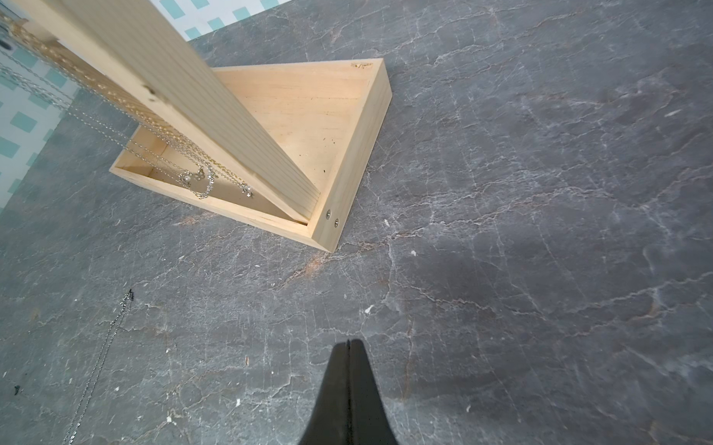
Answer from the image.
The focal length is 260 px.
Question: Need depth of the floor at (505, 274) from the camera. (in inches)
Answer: About 6.4 inches.

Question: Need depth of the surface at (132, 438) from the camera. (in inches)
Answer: About 8.0 inches.

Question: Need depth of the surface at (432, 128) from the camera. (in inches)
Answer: About 8.5 inches.

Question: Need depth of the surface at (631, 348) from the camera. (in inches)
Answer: About 5.2 inches.

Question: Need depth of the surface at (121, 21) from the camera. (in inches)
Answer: About 3.3 inches.

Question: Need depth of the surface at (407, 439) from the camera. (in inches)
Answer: About 5.8 inches.

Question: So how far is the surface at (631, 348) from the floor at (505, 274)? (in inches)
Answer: The distance is about 2.4 inches.

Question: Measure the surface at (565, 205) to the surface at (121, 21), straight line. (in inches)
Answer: Looks like 9.1 inches.

